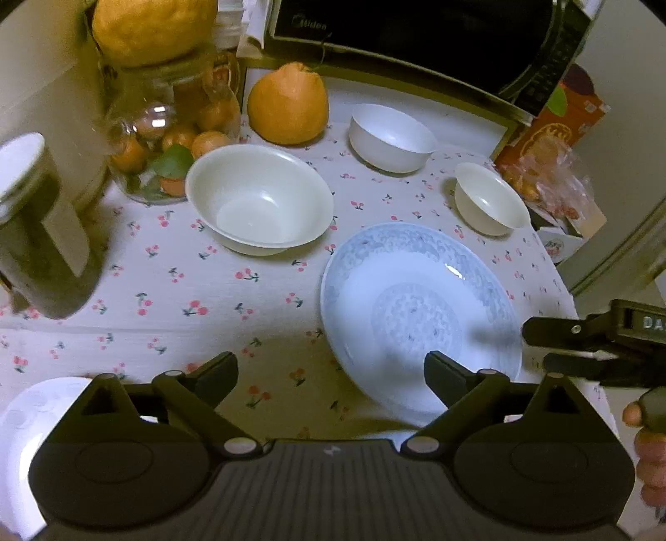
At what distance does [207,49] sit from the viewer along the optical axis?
0.594 feet

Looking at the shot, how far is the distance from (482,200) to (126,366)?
0.42m

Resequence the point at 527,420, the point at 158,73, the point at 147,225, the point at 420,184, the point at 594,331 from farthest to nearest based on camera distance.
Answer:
1. the point at 420,184
2. the point at 147,225
3. the point at 158,73
4. the point at 594,331
5. the point at 527,420

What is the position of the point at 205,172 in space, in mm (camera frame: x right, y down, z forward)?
(-98, -87, 218)

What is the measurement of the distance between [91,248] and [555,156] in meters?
0.85

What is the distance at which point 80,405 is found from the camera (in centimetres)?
6.1

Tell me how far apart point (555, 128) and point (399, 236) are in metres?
0.63

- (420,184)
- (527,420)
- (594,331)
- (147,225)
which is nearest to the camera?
(527,420)

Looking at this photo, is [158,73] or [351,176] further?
[351,176]

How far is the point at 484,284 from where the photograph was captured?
0.861ft

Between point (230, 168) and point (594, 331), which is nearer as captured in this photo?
point (594, 331)

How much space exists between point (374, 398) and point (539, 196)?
65.6 cm

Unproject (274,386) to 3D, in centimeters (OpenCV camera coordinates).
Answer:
(-3.6, 6.6, 19.0)

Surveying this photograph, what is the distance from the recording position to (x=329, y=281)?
0.706 feet

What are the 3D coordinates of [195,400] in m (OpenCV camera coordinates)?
(-0.038, 0.033, 0.077)

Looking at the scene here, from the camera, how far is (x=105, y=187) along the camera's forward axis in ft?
0.78

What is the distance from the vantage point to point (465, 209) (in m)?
0.33

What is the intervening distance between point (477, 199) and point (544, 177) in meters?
0.38

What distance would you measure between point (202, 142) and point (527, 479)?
303 millimetres

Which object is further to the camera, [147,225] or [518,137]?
[518,137]

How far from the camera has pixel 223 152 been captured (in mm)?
228

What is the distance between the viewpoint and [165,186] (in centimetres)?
23.2

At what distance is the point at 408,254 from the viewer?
0.901 feet
